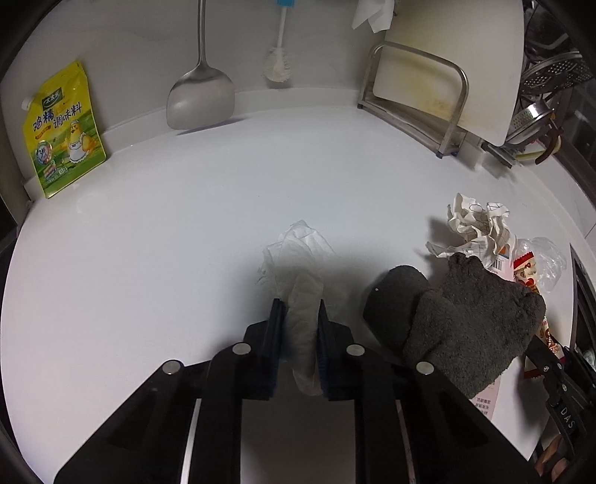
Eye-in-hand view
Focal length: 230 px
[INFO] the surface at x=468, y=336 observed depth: 79 mm
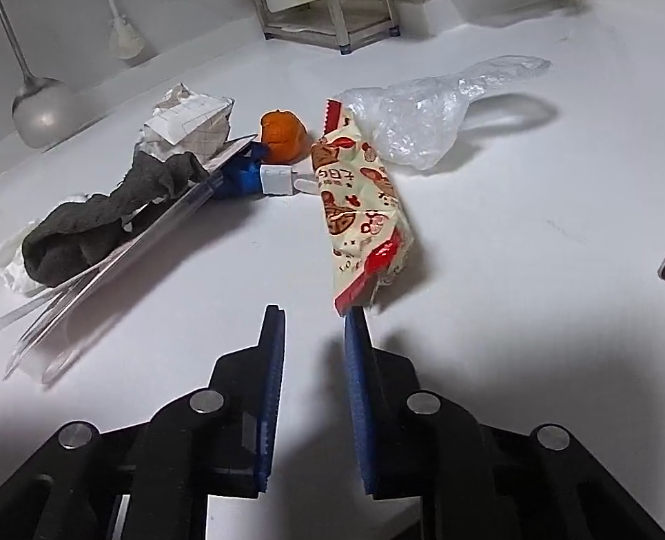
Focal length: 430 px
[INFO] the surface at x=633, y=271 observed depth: 145 mm
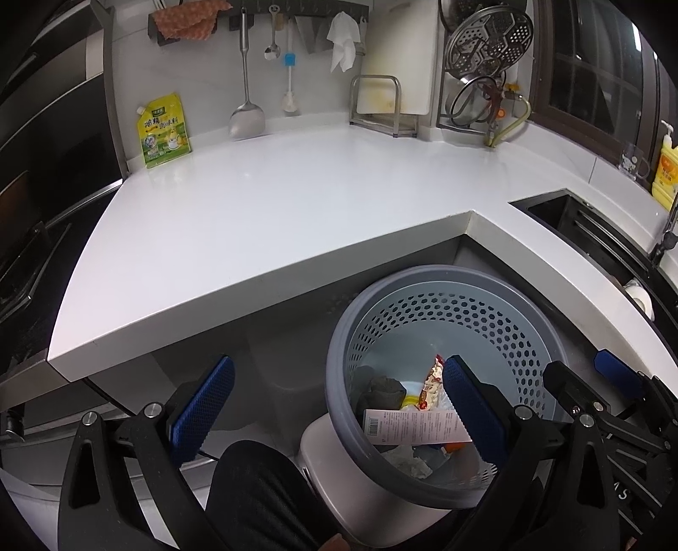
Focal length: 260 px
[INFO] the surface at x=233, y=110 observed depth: 534 mm
